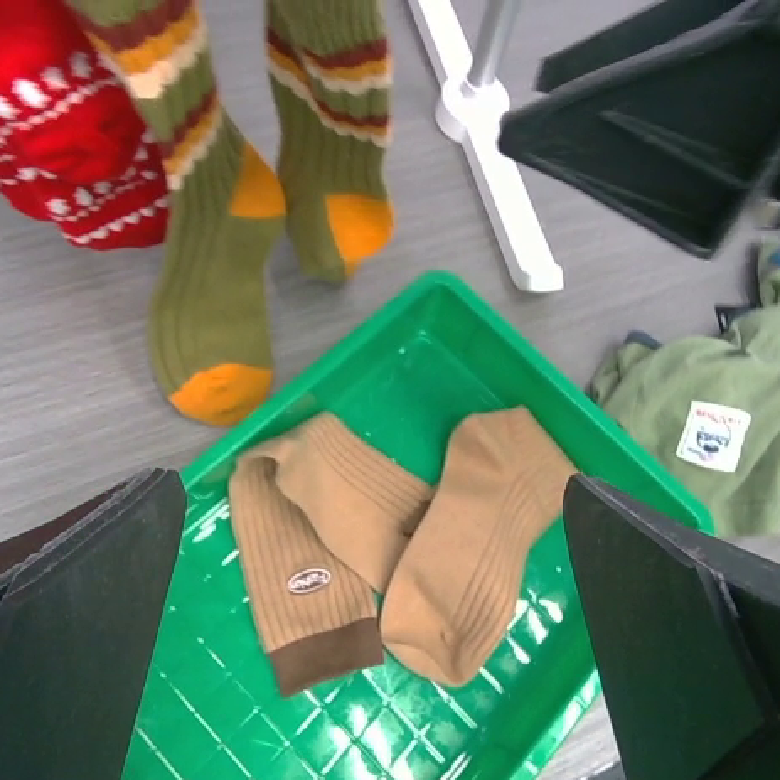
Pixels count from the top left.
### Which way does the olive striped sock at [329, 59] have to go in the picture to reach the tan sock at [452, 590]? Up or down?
down

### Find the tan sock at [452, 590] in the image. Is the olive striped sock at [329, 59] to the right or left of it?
left

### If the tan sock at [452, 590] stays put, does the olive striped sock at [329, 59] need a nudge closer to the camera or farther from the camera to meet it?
farther

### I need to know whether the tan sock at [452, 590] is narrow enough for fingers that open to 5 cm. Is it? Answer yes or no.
No

